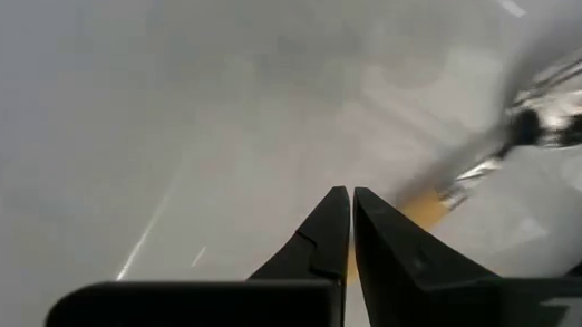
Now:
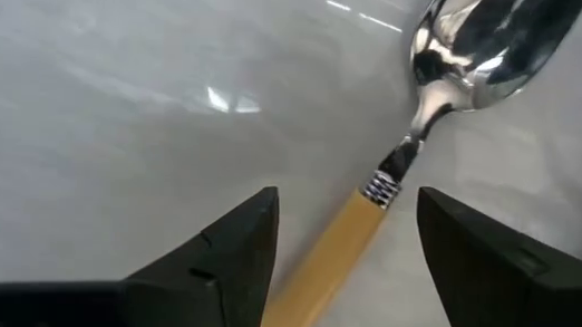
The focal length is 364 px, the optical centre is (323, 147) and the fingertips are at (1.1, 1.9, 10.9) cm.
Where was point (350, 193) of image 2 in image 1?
[429, 186]
